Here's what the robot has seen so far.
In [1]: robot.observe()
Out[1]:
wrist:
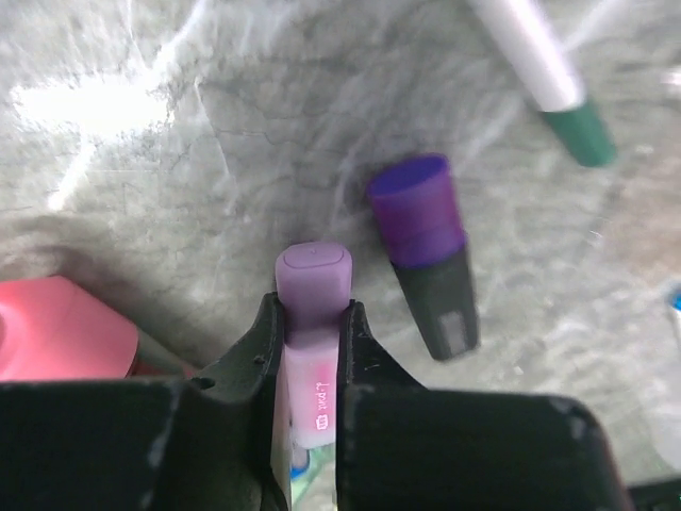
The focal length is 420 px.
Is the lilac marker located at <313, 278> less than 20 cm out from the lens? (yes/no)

yes

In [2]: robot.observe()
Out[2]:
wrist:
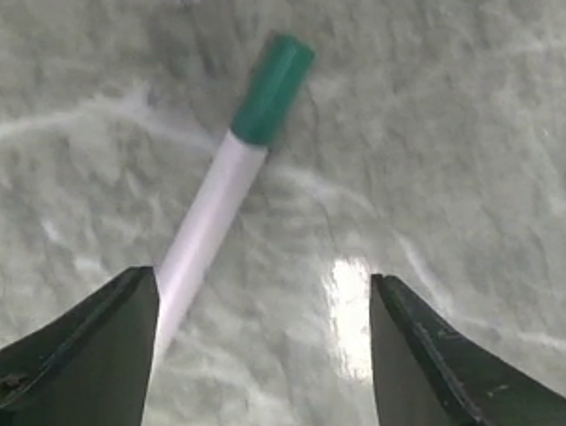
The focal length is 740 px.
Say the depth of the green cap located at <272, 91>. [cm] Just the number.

19.9

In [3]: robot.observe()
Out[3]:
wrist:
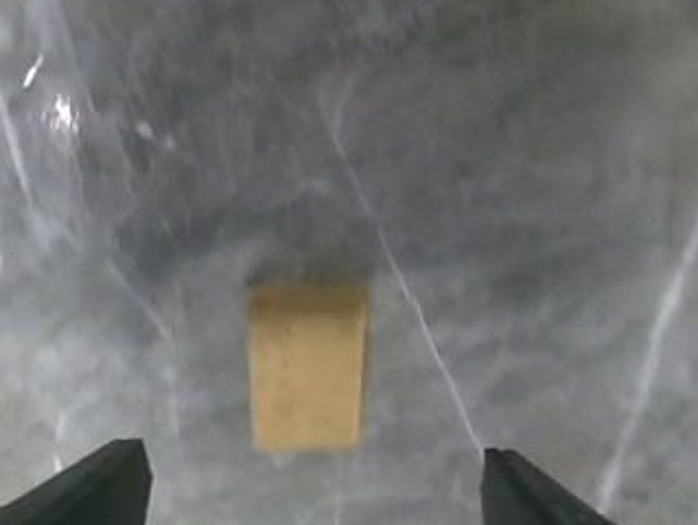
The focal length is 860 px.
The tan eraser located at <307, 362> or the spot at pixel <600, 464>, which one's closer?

tan eraser located at <307, 362>

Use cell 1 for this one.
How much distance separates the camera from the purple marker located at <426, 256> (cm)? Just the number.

13.7

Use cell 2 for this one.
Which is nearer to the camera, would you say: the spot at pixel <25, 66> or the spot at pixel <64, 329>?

spot at pixel <64, 329>

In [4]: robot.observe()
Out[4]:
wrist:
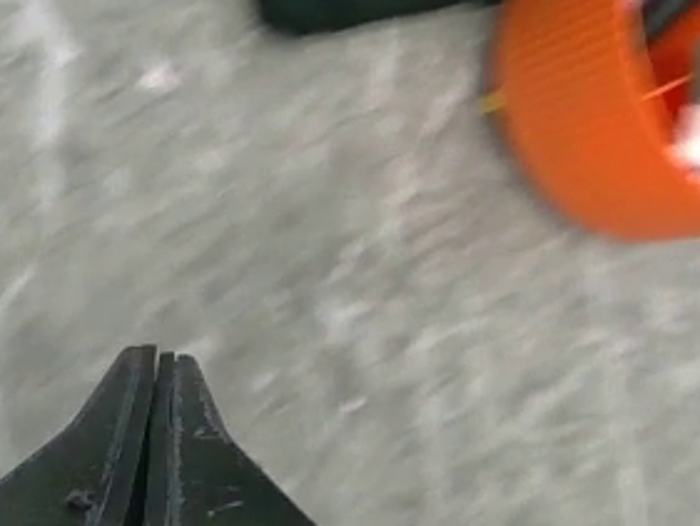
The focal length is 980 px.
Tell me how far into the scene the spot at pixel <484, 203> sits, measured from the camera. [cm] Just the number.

46.3

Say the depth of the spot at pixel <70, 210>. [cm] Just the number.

36.9

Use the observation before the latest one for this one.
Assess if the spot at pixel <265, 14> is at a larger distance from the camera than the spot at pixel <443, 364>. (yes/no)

no

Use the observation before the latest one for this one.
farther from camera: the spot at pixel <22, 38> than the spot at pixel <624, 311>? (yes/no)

no

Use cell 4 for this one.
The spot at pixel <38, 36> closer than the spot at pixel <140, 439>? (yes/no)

no

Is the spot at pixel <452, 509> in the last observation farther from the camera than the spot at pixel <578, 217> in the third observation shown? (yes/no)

yes

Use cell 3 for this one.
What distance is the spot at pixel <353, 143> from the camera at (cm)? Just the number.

15.0

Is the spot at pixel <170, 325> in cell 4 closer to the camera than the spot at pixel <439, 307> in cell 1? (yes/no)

no

